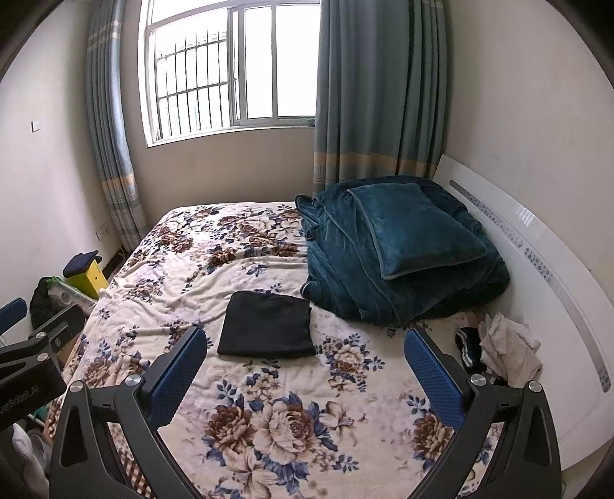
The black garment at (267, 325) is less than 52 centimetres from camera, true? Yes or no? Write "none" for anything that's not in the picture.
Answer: No.
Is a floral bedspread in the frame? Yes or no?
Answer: Yes.
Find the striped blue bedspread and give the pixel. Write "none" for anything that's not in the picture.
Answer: none
